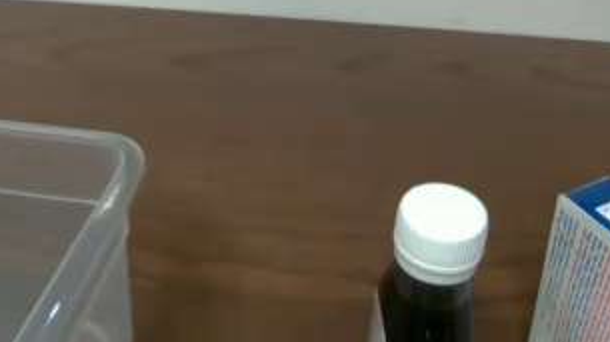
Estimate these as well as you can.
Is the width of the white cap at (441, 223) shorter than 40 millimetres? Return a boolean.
True
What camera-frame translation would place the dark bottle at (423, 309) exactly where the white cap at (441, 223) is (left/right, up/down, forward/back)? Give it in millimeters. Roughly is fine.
Right 4 millimetres / up 29 millimetres / back 8 millimetres.
